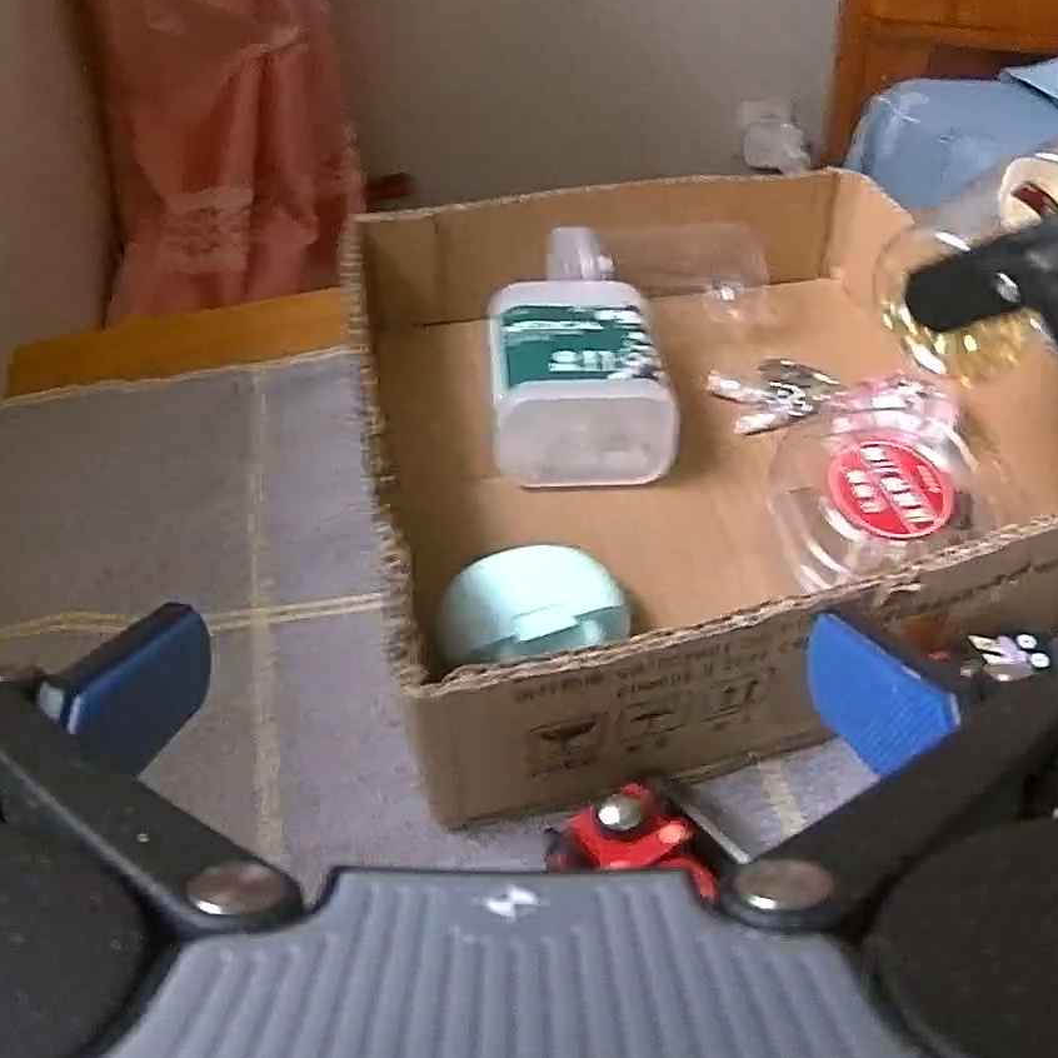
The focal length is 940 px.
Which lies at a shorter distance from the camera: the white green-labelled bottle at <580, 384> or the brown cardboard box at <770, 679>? The brown cardboard box
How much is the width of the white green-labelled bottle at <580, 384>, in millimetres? About 61 millimetres
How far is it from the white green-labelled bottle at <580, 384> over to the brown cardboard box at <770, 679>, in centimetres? About 12.1 centimetres
